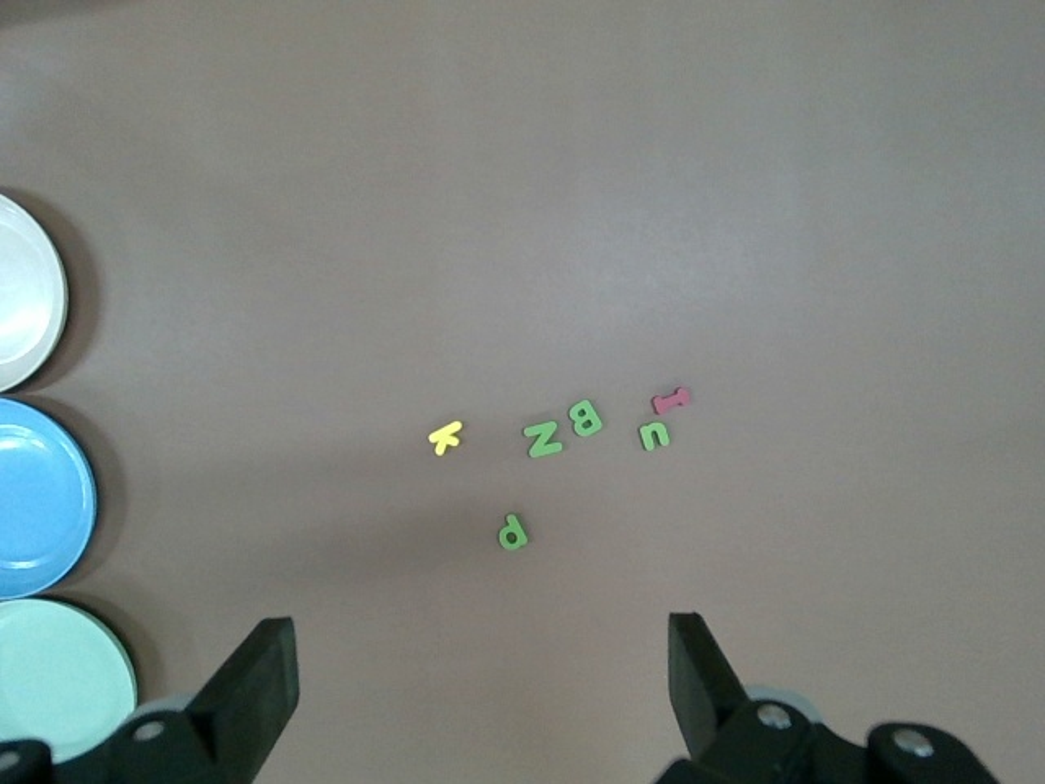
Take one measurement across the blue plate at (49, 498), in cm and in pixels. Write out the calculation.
Real size ≈ 16.5 cm
Opposite edges: (48, 417), (48, 587)
Size in the image = 587 − 417 = 170 px
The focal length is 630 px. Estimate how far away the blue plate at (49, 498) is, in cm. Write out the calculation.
Depth = focal length × real size / size in the image = 630 × 16.5 / 170 = 61.1 cm
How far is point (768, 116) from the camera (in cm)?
56.0
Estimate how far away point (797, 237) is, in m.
0.569
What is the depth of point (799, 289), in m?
0.573
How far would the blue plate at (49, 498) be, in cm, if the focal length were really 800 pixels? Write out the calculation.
Depth = focal length × real size / size in the image = 800 × 16.5 / 170 = 77.6 cm
